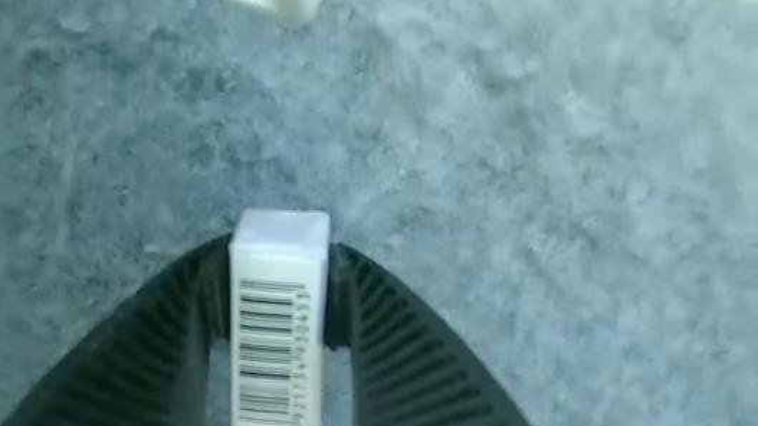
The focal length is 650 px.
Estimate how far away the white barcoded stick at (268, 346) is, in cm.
12.3
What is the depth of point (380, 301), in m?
0.112
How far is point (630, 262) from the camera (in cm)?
16.2
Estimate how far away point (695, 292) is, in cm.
16.3
